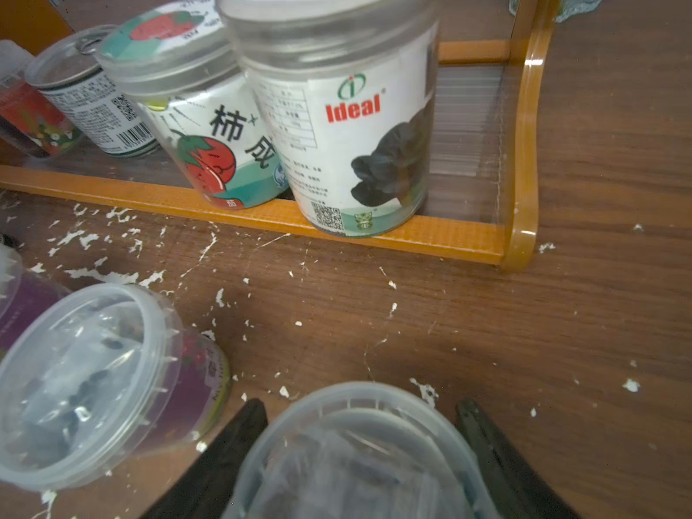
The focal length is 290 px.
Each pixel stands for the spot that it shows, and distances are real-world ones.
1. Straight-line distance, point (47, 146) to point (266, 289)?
26 cm
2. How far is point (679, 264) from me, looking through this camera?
15 cm
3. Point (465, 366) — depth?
15 cm
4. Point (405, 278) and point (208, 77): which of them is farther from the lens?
Point (405, 278)
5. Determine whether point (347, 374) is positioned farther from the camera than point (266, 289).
No
